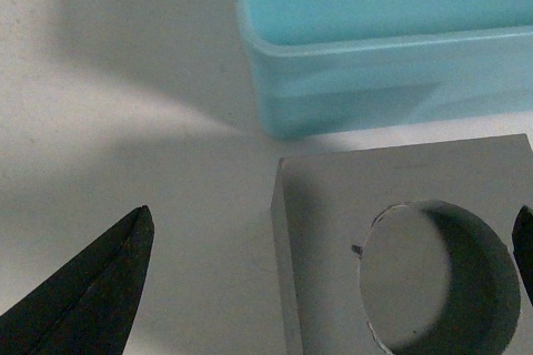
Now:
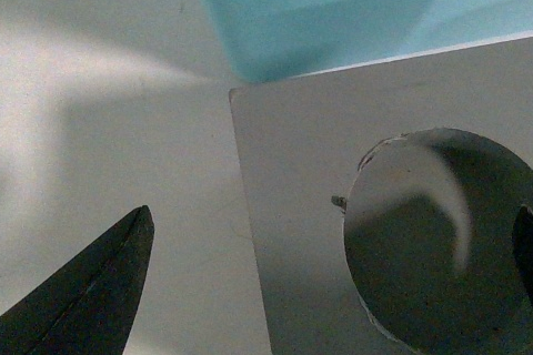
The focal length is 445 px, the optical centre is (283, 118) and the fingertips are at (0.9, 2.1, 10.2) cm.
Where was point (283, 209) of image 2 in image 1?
[316, 252]
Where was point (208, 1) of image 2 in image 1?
[261, 84]
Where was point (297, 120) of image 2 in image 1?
[328, 185]
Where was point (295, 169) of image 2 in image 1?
[326, 222]
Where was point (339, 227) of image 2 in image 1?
[356, 269]
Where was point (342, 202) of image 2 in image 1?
[359, 250]
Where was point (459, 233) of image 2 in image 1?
[441, 279]
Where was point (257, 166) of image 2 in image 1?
[296, 219]
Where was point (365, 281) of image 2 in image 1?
[373, 311]
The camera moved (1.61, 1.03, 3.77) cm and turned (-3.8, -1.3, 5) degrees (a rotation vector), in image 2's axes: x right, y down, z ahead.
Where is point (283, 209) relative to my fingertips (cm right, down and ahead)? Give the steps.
Same point in image 1: (316, 252)
Lens distortion: small
Without the rotation = (316, 252) rotated by (3.8, 1.3, -5) degrees = (336, 217)
Shift in x = 336 − 283 = 53 px
Pixels from centre = 336 − 283 = 53 px
Depth = (focal length × move right − pixels from centre × move ahead) ÷ shift = (445 × 1.61 − 53 × 3.77) ÷ 53 = (716.45 − 199.81) ÷ 53 = 516.64 ÷ 53 = 9.7 cm
Right of the camera = (x − centre x) × depth ÷ focal length = (283 − 283) × 9.7 ÷ 445 = 0.0 cm
Down from the camera = (y − centre y) × depth ÷ focal length = (209 − 118) × 9.7 ÷ 445 = 2.0 cm
Offset = (right, down, depth) − fingertips = (0.0, 2.0, 9.7) − (0.9, 2.1, 10.2) = (-0.9, -0.1, -0.5) cm
Would closing now pinch that exact spot? yes
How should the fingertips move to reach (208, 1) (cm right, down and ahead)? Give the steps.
Same point in image 1: (261, 84)
Lens distortion: small
Without the rotation = (261, 84) rotated by (3.8, 1.3, -5) degrees = (267, 56)
Shift in x = 267 − 208 = 59 px
Pixels from centre = 267 − 283 = -16 px
Depth = (focal length × move right − pixels from centre × move ahead) ÷ shift = (445 × 1.61 − (-16) × 3.77) ÷ 59 = (716.45 − (-60.32)) ÷ 59 = 776.77 ÷ 59 = 13.2 cm
Right of the camera = (x − centre x) × depth ÷ focal length = (208 − 283) × 13.2 ÷ 445 = -2.2 cm
Down from the camera = (y − centre y) × depth ÷ focal length = (1 − 118) × 13.2 ÷ 445 = -3.5 cm
Offset = (right, down, depth) − fingertips = (-2.2, -3.5, 13.2) − (0.9, 2.1, 10.2) = (-3.1, -5.6, 3.0) cm
Would closing now pinch that exact spot? no
